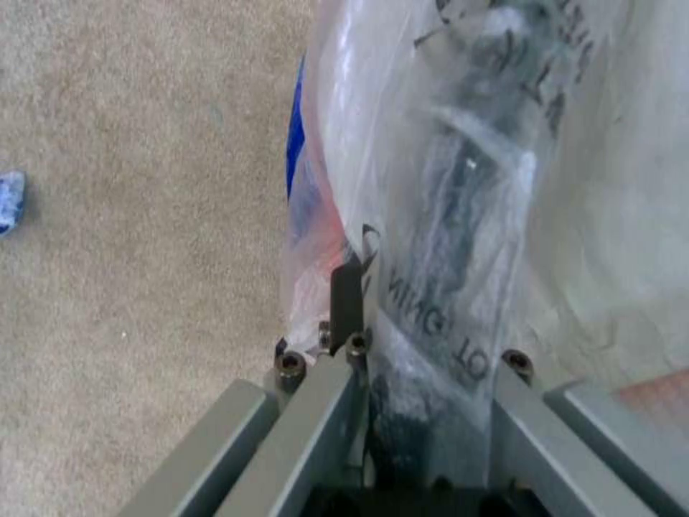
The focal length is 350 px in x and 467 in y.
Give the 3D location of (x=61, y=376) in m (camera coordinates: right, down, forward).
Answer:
(-0.289, 0.091, 0.356)

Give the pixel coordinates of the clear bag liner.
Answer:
[430,179]

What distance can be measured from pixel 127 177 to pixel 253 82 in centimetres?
14.9

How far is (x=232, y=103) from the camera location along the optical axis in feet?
1.237

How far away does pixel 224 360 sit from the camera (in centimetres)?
39.7

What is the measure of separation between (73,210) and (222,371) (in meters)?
0.194

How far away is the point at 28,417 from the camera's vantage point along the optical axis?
353mm

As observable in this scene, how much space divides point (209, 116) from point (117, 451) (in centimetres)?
28.6

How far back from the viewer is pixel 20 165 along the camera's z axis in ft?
1.090

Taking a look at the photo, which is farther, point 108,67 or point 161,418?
point 161,418

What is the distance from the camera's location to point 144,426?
378mm

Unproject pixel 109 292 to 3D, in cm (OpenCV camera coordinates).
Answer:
(-24.2, 2.7, 36.0)

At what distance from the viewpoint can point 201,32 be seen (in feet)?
1.196

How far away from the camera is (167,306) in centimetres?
37.5

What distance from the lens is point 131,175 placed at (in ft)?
1.169

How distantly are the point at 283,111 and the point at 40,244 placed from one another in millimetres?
262
